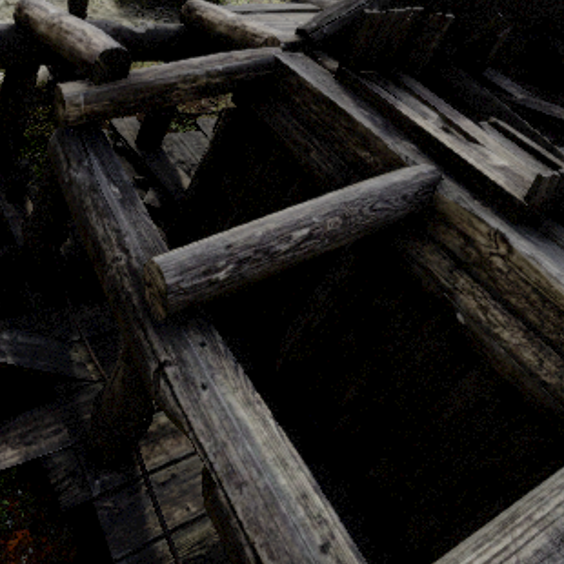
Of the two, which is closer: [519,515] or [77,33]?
[519,515]

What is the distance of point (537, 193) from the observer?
453 cm

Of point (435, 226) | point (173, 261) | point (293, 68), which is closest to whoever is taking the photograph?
point (173, 261)

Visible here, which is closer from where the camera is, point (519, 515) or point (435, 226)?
point (519, 515)

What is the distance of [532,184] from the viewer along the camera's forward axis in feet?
14.8

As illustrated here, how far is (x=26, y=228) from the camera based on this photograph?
6039 mm

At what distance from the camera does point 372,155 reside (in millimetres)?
5199

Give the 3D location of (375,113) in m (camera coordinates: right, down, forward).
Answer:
(0.84, -1.57, 5.39)

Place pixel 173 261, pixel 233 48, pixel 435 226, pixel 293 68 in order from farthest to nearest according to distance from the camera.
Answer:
1. pixel 233 48
2. pixel 293 68
3. pixel 435 226
4. pixel 173 261

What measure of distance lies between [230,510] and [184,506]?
2292 mm

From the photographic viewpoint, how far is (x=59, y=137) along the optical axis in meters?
5.07

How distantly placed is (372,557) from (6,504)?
10.4ft

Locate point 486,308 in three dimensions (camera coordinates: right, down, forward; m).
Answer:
(1.42, 0.13, 4.62)

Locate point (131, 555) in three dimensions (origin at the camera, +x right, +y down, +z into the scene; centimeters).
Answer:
(-129, 222, 519)

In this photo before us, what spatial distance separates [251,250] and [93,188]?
5.30ft

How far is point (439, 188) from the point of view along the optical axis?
4.85m

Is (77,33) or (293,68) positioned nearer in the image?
(77,33)

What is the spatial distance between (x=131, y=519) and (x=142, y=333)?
2098 mm

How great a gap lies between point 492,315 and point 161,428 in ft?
10.7

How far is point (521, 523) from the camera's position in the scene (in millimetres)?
3230

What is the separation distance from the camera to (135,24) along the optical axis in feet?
43.4

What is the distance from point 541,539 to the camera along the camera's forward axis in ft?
10.4

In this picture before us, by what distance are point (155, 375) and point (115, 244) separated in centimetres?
110
